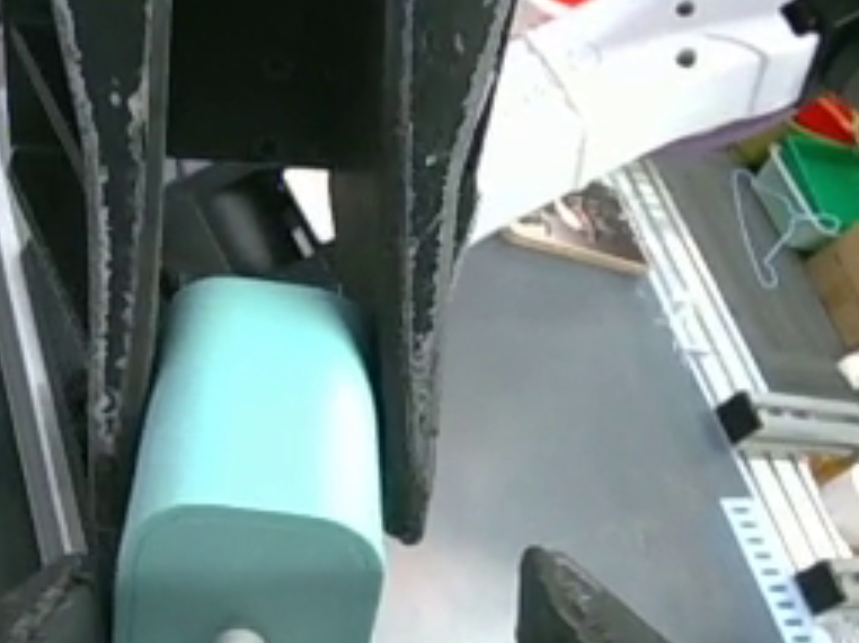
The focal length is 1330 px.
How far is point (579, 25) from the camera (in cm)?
48.9
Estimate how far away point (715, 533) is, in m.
0.82
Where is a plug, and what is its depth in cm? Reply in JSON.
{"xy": [241, 529], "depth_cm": 12.9}
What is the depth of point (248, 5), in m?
0.19
